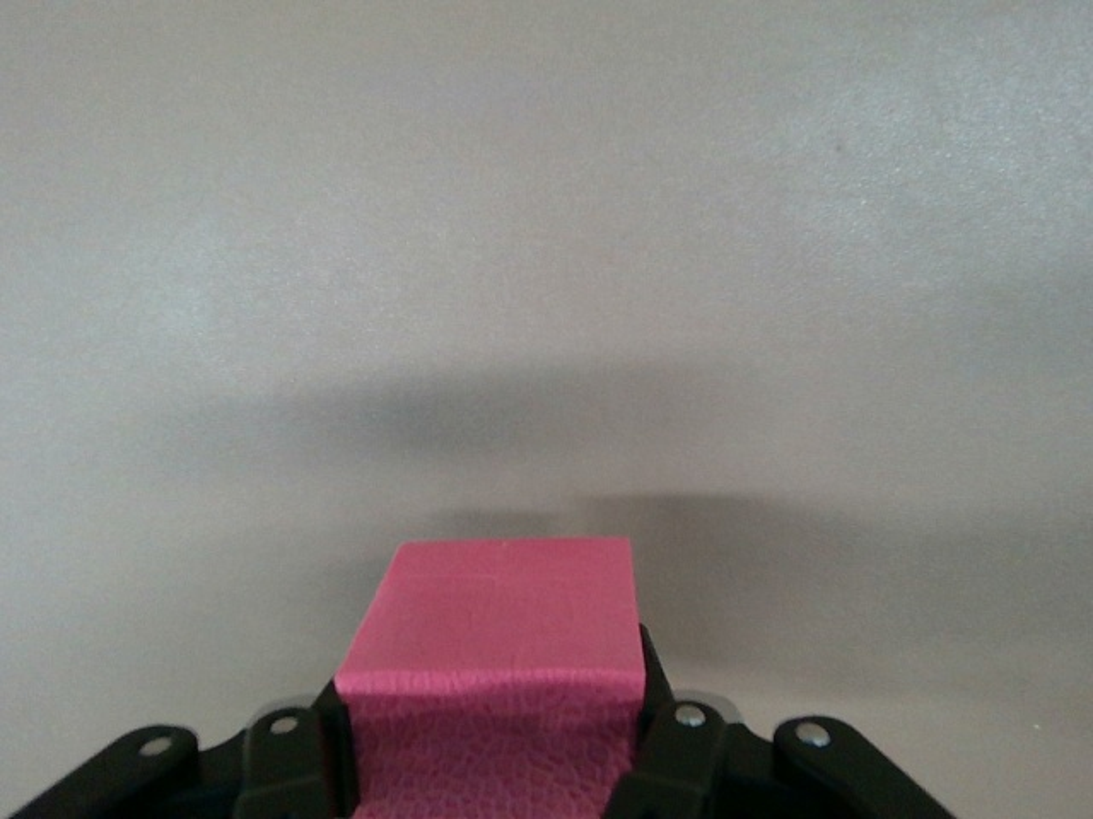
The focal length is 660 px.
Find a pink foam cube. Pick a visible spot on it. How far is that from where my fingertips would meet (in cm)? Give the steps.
Where the fingertips would meet: pixel (507, 652), depth ~ 16.4 cm
Pink foam cube: pixel (490, 674), depth ~ 11.9 cm
Ahead = object depth - fingertip depth = 11.9 - 16.4 = -4.5 cm
Right of the fingertips ~ 0.0 cm
Down from the fingertips ~ -1.2 cm
Distance = sqrt(ahead**2 + right**2 + down**2) = sqrt((-4.5)**2 + 0.0**2 + (-1.2)**2) = 4.7 cm
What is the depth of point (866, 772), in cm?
9.6
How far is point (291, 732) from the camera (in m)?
0.110
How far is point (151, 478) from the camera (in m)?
0.272
